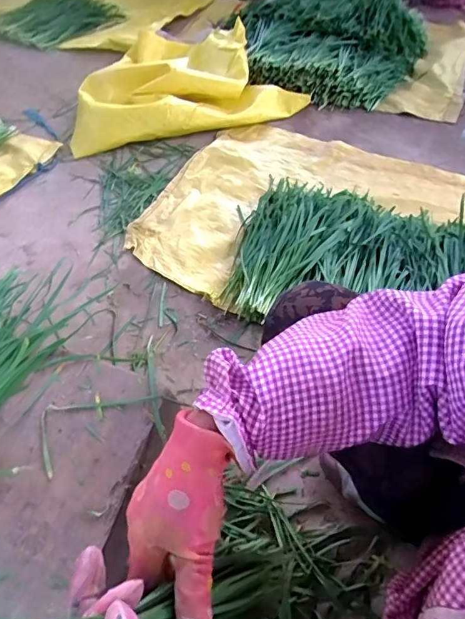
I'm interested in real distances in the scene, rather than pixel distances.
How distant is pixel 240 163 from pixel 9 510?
0.892m

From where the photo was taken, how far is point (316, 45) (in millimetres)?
1202

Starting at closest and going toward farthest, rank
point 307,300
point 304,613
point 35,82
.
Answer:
point 307,300 < point 304,613 < point 35,82

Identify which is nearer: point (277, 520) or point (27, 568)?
point (27, 568)

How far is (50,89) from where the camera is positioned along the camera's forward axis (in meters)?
1.374

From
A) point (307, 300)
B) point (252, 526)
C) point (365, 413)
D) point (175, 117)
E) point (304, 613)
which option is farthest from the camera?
point (175, 117)

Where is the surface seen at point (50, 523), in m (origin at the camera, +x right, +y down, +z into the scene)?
(-0.202, 0.238, 0.485)

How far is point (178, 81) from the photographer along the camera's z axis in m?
1.151

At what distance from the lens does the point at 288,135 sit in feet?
3.826

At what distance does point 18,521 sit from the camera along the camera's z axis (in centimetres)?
48.3

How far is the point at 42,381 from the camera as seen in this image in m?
0.574

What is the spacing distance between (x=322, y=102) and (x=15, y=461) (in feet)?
3.805

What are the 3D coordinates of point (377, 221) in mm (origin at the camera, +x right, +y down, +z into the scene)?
(310, -189, 927)

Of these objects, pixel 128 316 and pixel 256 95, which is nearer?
pixel 128 316

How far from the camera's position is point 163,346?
833 mm

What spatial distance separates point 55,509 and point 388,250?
2.315ft

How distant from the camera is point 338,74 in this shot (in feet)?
3.844

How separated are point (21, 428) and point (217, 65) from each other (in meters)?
1.124

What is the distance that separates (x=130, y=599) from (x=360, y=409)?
208mm

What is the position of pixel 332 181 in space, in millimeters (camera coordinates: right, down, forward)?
(253, -323, 1083)

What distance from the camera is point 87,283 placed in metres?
0.934

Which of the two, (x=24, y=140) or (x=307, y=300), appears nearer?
(x=307, y=300)

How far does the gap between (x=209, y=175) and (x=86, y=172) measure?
337 mm
